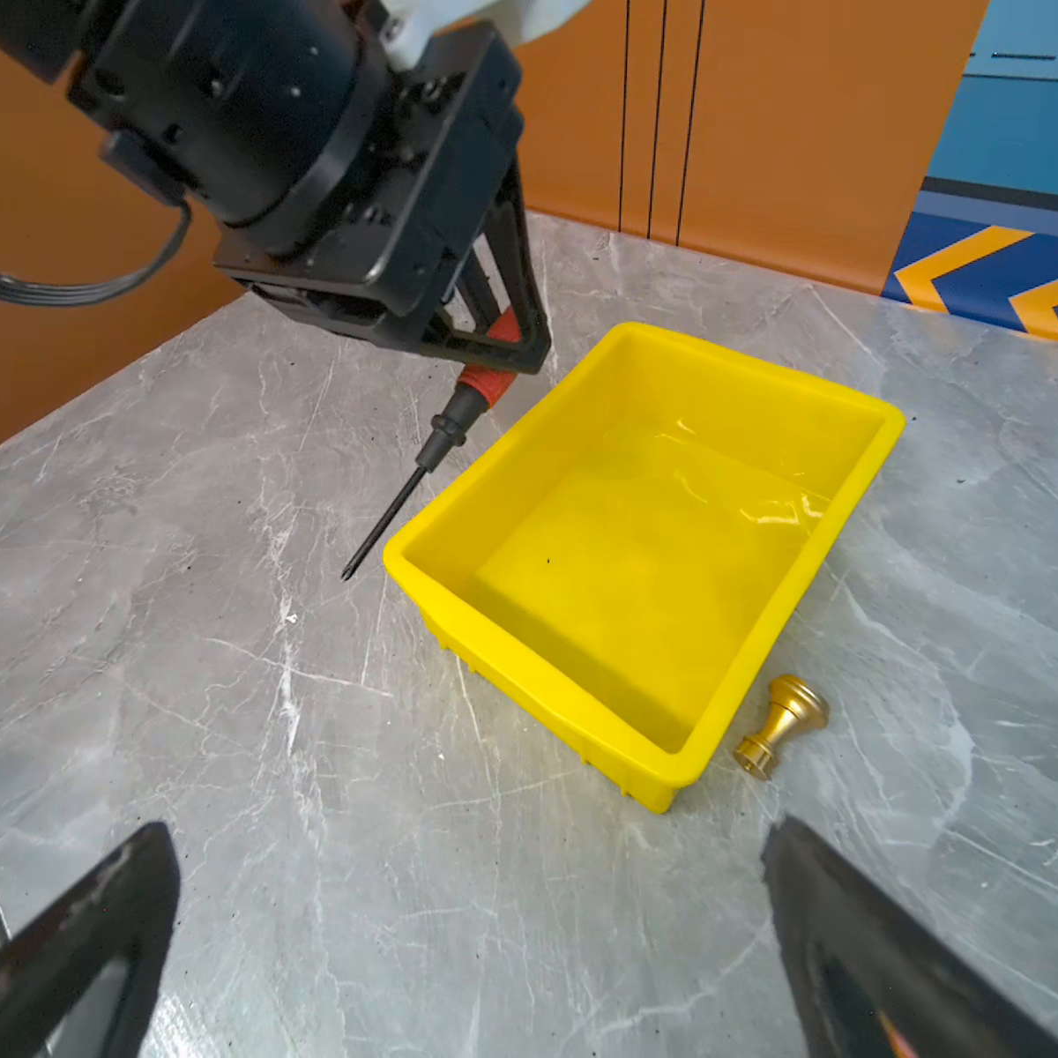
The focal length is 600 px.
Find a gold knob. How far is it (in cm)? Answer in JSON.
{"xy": [799, 714], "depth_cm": 28.2}
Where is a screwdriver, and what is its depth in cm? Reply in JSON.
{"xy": [481, 383], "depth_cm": 23.3}
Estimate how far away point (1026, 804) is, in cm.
26.4
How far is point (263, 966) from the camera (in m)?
0.269
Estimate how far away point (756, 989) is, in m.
0.238
